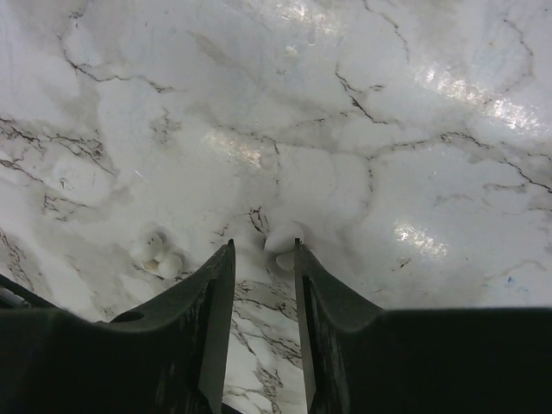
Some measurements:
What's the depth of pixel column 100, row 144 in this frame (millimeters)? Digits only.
169
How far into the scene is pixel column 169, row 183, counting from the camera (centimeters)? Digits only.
16.7
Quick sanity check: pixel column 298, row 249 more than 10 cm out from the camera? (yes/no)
yes
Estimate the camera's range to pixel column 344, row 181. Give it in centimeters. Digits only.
14.9
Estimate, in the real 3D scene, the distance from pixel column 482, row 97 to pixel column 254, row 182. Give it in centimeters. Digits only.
9.8
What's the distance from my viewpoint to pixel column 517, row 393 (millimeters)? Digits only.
29
